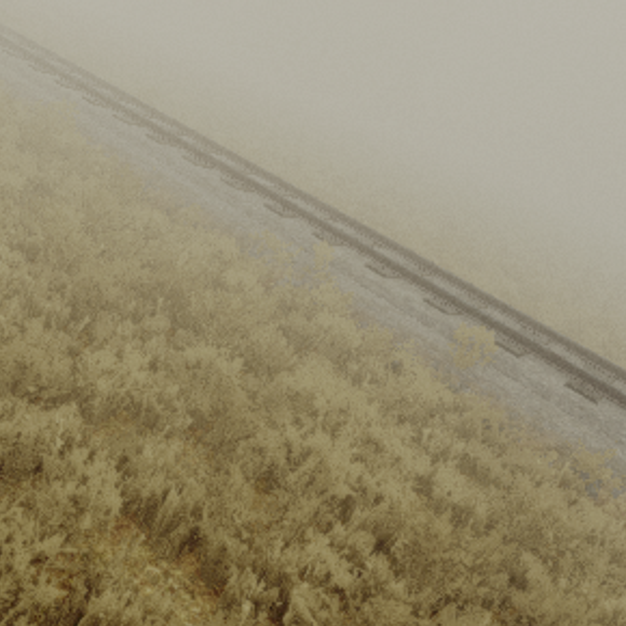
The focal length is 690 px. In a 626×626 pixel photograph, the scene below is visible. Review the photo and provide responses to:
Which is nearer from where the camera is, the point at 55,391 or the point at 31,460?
the point at 31,460

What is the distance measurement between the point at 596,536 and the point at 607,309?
48.7ft

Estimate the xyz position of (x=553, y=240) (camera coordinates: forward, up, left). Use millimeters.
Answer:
(33078, 3542, -10574)

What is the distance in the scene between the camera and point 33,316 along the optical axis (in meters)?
6.15

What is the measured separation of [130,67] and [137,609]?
2654cm

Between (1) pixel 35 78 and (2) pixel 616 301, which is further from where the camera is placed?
(2) pixel 616 301

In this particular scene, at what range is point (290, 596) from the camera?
15.2ft

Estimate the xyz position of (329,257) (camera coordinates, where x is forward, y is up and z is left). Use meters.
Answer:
(10.37, 0.87, -0.20)

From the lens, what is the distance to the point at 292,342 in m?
8.72

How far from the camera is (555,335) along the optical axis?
39.8ft

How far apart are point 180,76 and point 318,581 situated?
1167 inches

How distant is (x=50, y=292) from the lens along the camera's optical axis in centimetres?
631

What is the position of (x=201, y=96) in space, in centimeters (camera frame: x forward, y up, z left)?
(2689, 890, 453)

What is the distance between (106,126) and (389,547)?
10.4 meters

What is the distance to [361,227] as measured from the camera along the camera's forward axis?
1353 centimetres

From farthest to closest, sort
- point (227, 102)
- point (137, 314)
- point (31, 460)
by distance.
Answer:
point (227, 102) > point (137, 314) > point (31, 460)

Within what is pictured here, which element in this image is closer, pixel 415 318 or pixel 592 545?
pixel 592 545

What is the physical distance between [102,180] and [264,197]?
3478 millimetres

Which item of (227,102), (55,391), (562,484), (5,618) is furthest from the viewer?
(227,102)

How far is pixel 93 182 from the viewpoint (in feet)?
31.0

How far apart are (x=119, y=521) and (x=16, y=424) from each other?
0.95m
